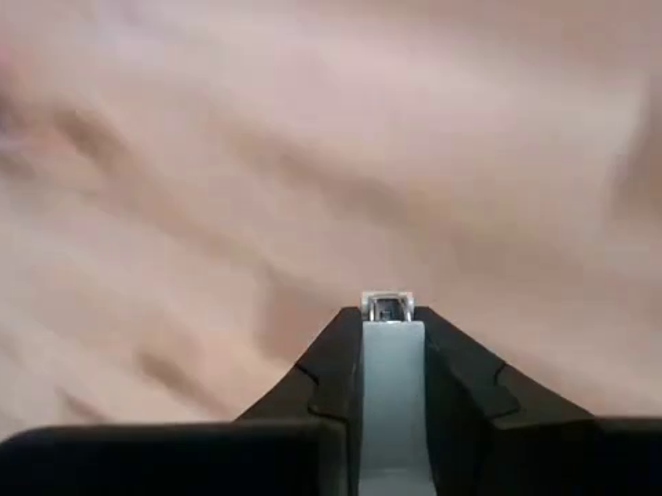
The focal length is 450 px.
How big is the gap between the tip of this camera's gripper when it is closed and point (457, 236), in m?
0.05

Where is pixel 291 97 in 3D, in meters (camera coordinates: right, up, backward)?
(-0.014, 0.055, -0.161)

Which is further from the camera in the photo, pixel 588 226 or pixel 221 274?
pixel 221 274

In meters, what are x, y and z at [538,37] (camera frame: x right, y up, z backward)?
(0.059, 0.060, -0.123)

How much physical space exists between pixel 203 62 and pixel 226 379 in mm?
144

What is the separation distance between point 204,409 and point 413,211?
0.514ft

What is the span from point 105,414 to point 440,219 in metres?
0.24

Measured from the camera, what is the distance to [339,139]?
0.16 m

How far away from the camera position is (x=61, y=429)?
0.117ft

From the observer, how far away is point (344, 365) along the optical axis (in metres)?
0.07

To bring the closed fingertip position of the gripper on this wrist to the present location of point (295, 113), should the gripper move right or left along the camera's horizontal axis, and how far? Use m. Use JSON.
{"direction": "left", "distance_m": 0.028}

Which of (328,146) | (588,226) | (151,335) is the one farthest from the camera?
(151,335)

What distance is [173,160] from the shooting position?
0.19 m

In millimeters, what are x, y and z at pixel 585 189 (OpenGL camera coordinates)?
(76, 17, -128)

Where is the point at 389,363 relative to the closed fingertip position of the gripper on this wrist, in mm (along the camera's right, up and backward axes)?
(-4, -4, 23)

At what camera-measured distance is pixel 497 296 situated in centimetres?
14.9

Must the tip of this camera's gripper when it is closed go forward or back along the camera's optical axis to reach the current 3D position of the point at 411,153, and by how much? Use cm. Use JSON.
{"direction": "forward", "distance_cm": 3.9}

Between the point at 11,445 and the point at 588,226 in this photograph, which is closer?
the point at 11,445

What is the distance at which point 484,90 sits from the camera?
0.13 metres

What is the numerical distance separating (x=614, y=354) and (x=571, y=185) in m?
0.06

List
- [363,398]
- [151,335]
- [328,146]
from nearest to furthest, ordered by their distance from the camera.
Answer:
[363,398] < [328,146] < [151,335]

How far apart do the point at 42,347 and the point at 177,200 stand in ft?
0.54

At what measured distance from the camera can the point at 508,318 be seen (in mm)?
150

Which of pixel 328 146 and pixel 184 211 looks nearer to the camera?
pixel 328 146

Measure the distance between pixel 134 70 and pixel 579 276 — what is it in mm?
189

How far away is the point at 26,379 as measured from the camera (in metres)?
0.30

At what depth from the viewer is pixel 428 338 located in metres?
0.09
